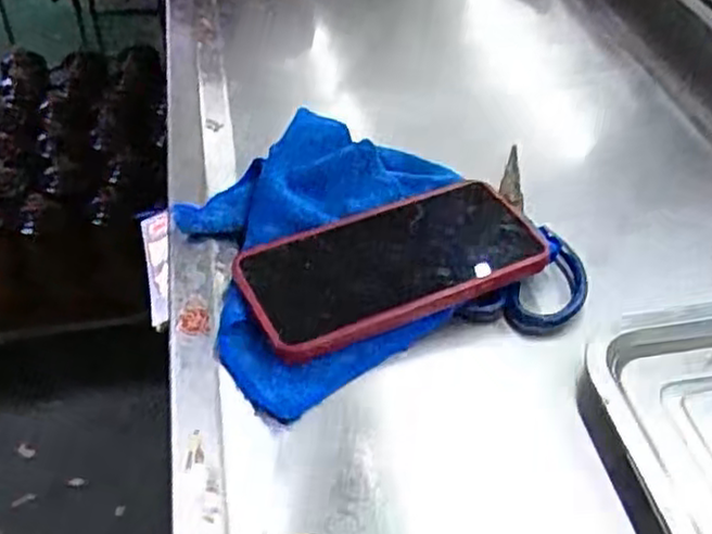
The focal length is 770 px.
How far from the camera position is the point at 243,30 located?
1022 millimetres

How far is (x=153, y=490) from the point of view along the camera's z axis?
1.106 metres

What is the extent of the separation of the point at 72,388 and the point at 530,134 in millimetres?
838

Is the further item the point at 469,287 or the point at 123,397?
the point at 123,397

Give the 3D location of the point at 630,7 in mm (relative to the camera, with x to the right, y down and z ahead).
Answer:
(312, -296, 863)

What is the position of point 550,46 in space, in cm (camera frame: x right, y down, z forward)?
(27.6, -31.3, 107.9)

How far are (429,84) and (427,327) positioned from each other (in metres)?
0.905

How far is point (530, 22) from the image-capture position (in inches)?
40.83

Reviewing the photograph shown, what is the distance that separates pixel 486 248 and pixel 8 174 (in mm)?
986

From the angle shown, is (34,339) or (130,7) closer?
(34,339)

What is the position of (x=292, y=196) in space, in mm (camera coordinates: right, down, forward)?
(-38, -42, 467)

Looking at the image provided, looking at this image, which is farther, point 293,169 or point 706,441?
point 293,169

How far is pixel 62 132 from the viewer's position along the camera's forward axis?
1.287 m

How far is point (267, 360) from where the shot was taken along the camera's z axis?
0.387m

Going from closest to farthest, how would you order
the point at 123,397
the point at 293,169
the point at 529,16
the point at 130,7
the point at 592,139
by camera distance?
the point at 293,169
the point at 529,16
the point at 123,397
the point at 592,139
the point at 130,7

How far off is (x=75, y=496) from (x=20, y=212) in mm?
416

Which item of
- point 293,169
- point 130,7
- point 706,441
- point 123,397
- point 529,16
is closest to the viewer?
point 706,441

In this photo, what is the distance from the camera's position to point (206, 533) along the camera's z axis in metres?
0.326

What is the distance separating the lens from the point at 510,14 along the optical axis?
3.383ft

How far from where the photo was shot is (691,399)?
39.5cm

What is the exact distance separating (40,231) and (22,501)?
0.386 metres

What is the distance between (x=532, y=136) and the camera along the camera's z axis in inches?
51.10

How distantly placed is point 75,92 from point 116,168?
0.217 metres
